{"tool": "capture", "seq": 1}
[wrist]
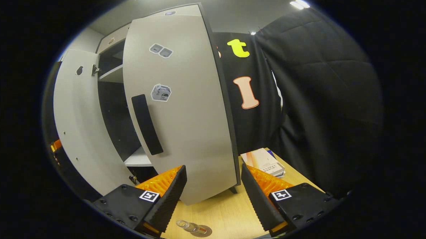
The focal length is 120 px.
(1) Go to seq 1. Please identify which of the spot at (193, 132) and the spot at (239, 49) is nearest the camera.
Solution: the spot at (193, 132)
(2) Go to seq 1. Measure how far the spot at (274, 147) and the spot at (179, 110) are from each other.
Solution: about 1.041 meters
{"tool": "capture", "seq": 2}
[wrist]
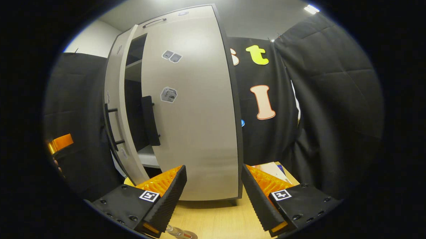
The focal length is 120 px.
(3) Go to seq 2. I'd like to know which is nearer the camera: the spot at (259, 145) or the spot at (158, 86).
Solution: the spot at (158, 86)
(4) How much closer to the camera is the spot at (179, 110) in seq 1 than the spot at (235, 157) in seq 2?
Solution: 0.042 meters
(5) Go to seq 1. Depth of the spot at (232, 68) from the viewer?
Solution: about 0.867 meters
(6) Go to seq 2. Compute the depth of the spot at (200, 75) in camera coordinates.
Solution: about 0.278 meters
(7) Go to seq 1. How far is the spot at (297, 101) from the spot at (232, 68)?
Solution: about 0.608 meters
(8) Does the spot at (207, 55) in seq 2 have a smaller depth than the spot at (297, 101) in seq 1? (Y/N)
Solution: Y
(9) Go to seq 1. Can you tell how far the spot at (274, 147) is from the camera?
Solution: about 0.975 meters
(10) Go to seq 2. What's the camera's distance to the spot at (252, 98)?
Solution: about 0.823 meters
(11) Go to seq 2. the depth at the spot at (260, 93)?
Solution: about 0.826 meters
